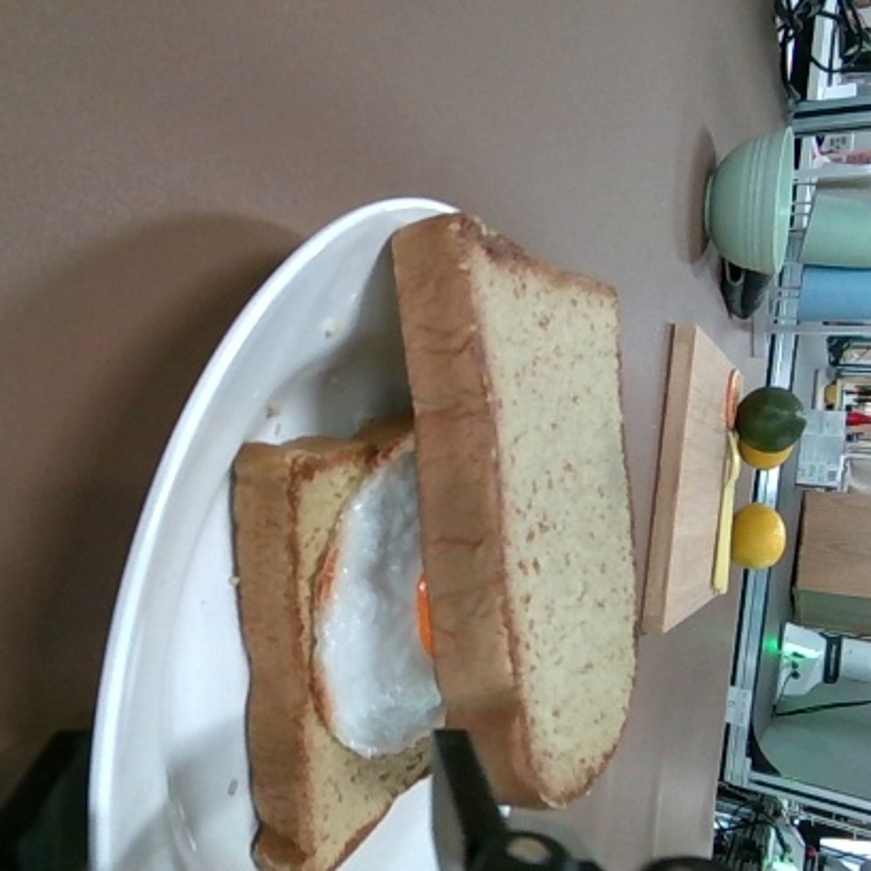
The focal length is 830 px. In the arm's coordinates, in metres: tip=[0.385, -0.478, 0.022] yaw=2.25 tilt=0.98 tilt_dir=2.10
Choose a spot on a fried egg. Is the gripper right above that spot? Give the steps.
Fried egg: at (373, 616)
Where the gripper would land: (187, 737)
Offset right in the picture ≈ 0.045 m
Offset up in the picture ≈ 0.016 m
Picture right, in the arm's axes = (cos(yaw), sin(yaw)) = (cos(2.25), sin(2.25)) = (-0.628, 0.778)
Picture up, in the arm's axes = (-sin(yaw), cos(yaw)) = (-0.778, -0.628)
Move = offset right × picture right + offset up × picture up = 0.045 × (-0.628, 0.778) + 0.016 × (-0.778, -0.628) = (-0.041, 0.025) m
New position = tip + move = (0.385, -0.478) + (-0.041, 0.025) = (0.344, -0.453) m
Distance to move = √((-0.041)² + 0.025²) = 0.048 m
Lined up (within 0.02 m)? 0.048 ≥ 0.02, so no
